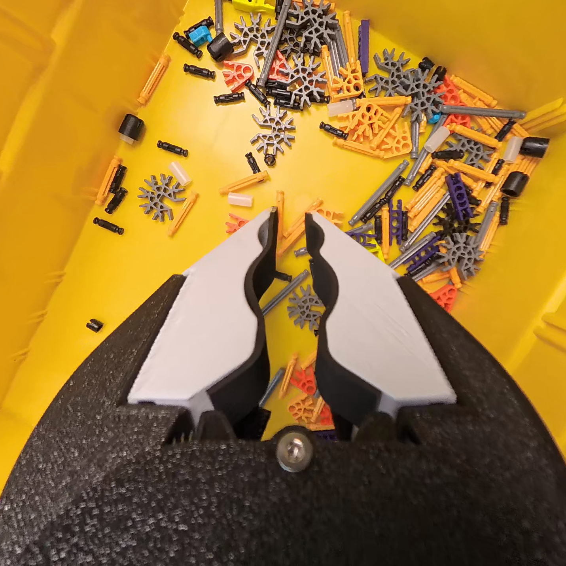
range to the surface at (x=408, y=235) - 15.8 centimetres
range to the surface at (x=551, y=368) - 10.9 centimetres
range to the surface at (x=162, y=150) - 15.0 centimetres
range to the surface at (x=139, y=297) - 16.9 centimetres
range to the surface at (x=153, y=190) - 15.2 centimetres
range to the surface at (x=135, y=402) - 6.7 centimetres
